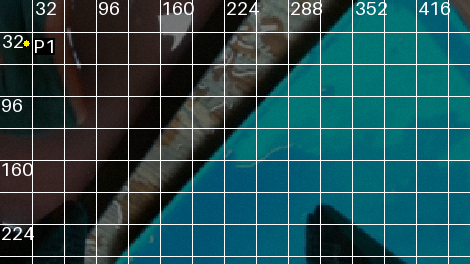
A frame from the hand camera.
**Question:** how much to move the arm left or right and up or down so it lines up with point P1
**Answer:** Translate 3.3 in to the left and 0.1 in up.

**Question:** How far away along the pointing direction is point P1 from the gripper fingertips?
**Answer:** Something like 4.4 in.

